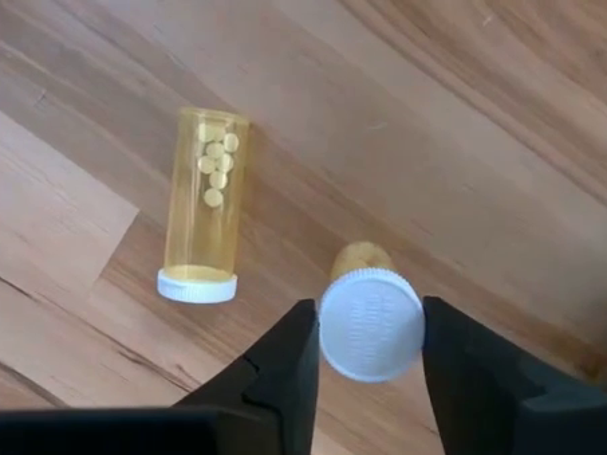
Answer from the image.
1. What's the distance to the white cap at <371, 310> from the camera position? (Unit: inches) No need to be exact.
Roughly 4 in from the viewpoint.
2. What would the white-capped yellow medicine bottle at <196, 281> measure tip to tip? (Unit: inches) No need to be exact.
Estimated 3 in.
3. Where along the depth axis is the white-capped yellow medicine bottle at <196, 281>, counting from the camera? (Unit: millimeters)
The white-capped yellow medicine bottle at <196, 281> sits about 148 mm away.
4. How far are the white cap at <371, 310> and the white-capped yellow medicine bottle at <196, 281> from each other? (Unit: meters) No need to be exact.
About 0.07 m apart.
